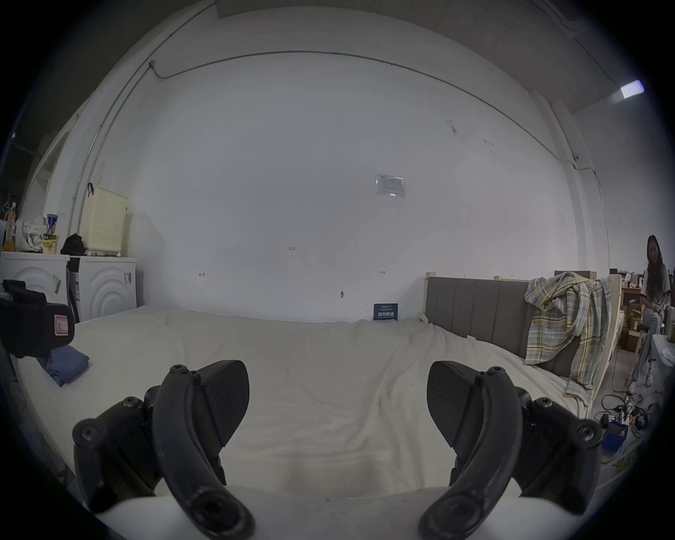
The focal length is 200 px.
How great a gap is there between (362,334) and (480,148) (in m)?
2.191

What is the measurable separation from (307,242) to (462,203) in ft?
4.380

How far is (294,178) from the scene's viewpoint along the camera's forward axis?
1.276 metres

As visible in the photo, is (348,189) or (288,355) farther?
(348,189)

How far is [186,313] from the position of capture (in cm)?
100.2

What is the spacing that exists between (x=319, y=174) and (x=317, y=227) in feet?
1.287

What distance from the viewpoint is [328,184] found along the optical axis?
1.303 meters

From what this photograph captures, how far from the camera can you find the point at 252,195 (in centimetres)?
124.1

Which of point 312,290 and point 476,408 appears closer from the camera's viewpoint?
point 476,408

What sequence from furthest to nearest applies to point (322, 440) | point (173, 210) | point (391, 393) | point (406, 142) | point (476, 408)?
point (406, 142) > point (173, 210) > point (391, 393) > point (322, 440) > point (476, 408)

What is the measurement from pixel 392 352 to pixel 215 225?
133.2 cm

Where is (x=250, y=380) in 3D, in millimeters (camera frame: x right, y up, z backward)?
(-246, -314, -476)

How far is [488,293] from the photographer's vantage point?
0.711 m

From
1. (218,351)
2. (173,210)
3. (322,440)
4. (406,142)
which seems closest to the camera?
(322,440)

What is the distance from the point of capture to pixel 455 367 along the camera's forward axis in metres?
0.081

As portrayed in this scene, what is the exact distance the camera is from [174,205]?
3.810 ft

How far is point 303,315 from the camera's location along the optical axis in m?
1.269

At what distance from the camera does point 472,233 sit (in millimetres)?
1444

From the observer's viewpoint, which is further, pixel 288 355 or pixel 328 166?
pixel 328 166

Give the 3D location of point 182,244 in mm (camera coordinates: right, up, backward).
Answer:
(-1135, 190, -1173)

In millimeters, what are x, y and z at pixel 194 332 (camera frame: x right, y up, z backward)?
(-659, -286, -741)

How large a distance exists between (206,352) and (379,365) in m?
0.612

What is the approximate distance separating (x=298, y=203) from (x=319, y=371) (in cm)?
105.9
